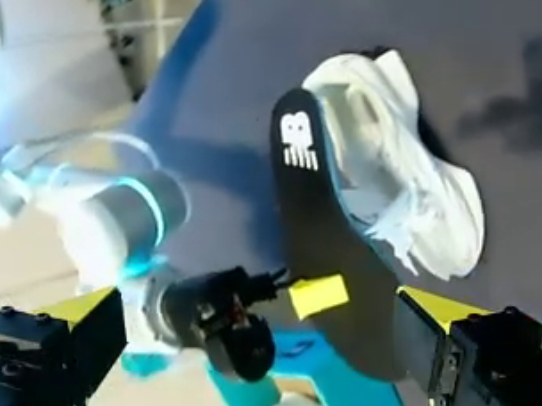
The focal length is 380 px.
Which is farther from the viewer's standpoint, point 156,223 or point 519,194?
point 156,223

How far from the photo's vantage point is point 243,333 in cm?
33.0

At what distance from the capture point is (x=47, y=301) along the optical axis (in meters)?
1.85

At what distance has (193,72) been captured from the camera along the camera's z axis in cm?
70.5

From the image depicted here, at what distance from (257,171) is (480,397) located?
0.61m

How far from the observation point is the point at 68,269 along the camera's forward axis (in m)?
1.96

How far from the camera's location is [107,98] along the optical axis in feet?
7.59

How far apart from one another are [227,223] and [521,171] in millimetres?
568

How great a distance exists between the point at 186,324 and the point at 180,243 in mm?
662

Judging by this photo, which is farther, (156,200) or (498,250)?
(156,200)

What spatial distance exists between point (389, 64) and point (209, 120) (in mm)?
406

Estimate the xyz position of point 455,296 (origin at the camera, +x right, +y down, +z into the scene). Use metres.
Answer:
(0.244, 0.131, 0.451)

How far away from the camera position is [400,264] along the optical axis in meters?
0.50

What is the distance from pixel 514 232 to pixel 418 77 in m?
0.22

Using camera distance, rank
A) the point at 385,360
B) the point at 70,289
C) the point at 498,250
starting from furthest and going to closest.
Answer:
the point at 70,289, the point at 498,250, the point at 385,360

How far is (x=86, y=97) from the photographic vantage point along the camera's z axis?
7.239ft

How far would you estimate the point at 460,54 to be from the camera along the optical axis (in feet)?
1.15

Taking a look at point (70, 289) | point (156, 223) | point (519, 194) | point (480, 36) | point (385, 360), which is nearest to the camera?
point (385, 360)

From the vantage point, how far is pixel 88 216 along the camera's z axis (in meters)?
0.40

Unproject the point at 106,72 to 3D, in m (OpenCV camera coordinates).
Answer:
(-1.154, -0.887, 2.332)

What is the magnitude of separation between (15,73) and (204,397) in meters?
2.55

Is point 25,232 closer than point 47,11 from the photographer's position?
Yes

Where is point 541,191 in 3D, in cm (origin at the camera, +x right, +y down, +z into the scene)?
(29.3, -0.2, 33.4)
